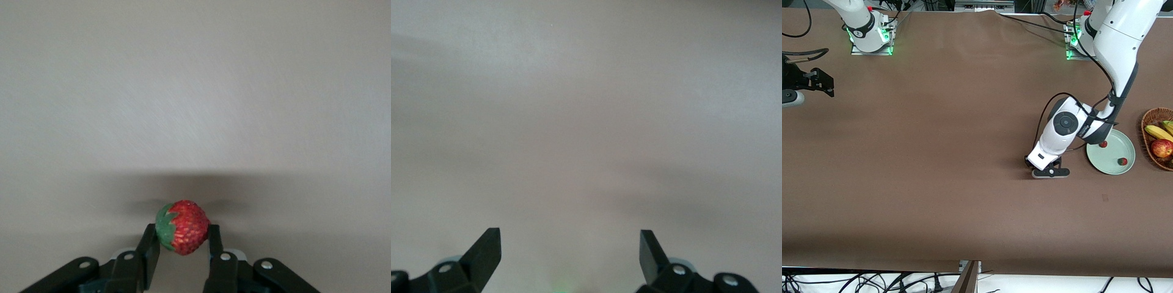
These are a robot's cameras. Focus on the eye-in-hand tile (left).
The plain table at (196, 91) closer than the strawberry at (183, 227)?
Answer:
No.
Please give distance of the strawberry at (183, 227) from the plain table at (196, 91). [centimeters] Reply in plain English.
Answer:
Taking depth into account, the strawberry at (183, 227) and the plain table at (196, 91) are 9.4 cm apart.
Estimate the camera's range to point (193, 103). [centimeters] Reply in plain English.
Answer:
The distance from the camera to point (193, 103) is 17.3 cm.
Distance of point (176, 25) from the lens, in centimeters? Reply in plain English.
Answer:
Point (176, 25) has a depth from the camera of 17.3 cm.
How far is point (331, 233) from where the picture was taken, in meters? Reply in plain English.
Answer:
The distance from the camera to point (331, 233) is 0.173 m.
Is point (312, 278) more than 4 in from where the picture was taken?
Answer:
Yes.
